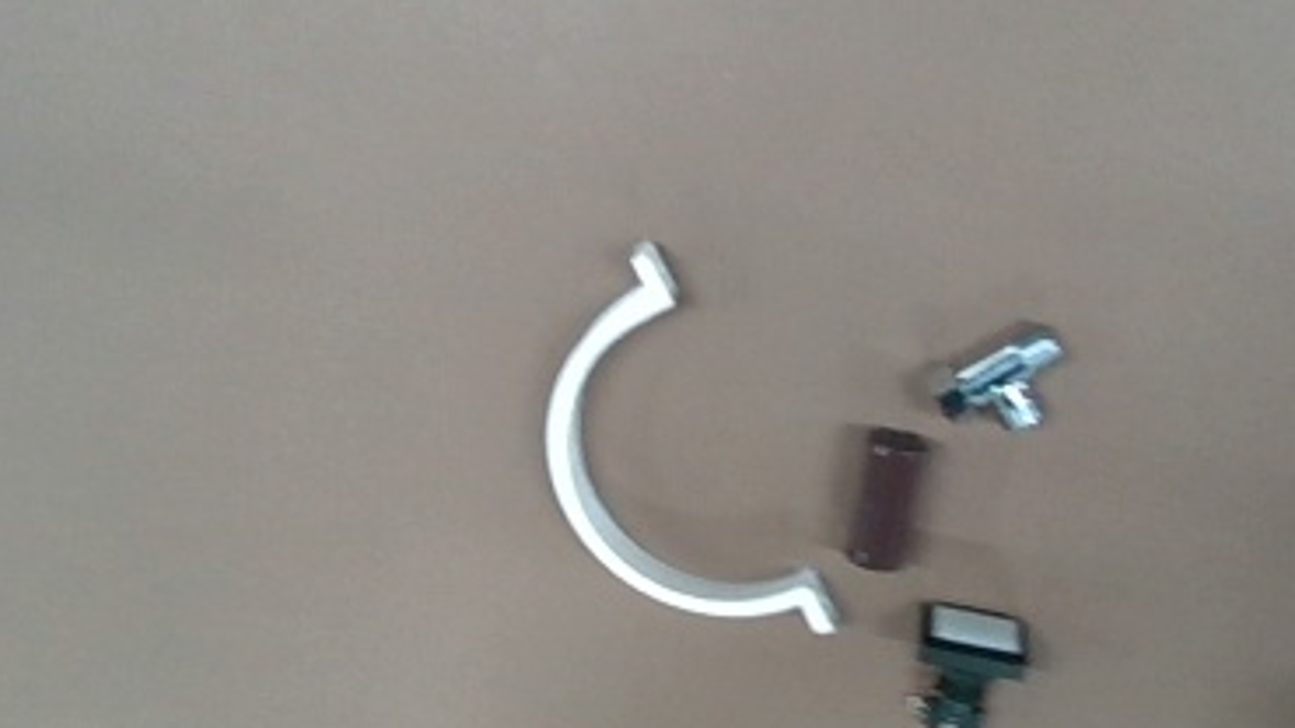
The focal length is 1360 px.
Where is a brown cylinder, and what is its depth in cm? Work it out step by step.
Location: (883, 498)
Edges: (876, 567), (900, 433)
Size in pixels = √((900 - 876)² + (567 - 433)²) = 136 px
Physical size ≈ 6.3 cm
Depth = focal length × physical size / size in pixels = 1360 × 6.3 / 136 = 63.0 cm
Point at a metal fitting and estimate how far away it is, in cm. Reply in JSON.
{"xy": [999, 376], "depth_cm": 60.0}
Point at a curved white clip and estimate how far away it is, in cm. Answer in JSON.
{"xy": [568, 449], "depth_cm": 63.1}
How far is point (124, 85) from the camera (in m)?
0.620
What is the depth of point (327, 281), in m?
0.635
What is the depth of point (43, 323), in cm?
65.4
